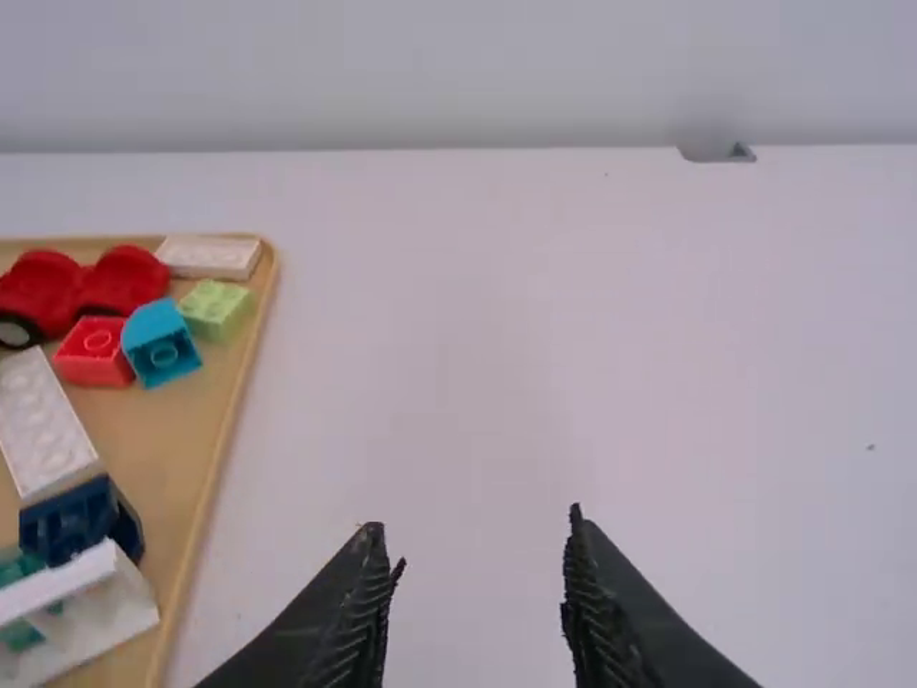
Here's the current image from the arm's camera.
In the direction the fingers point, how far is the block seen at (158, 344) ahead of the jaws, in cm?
19.1 cm
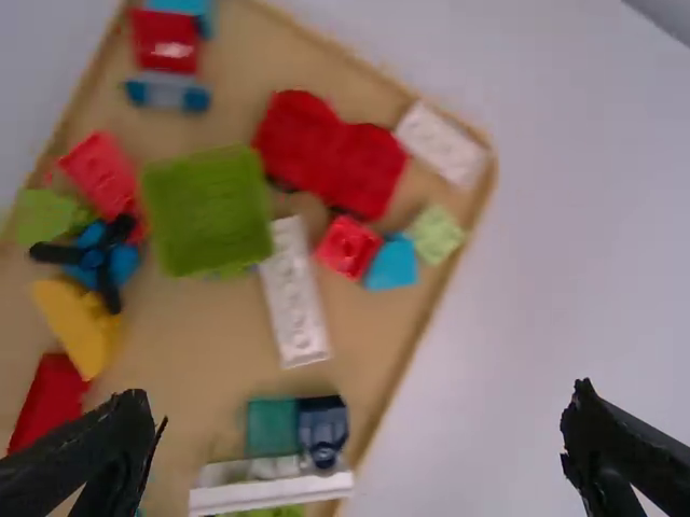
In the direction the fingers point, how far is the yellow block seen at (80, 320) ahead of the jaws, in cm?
13.1 cm
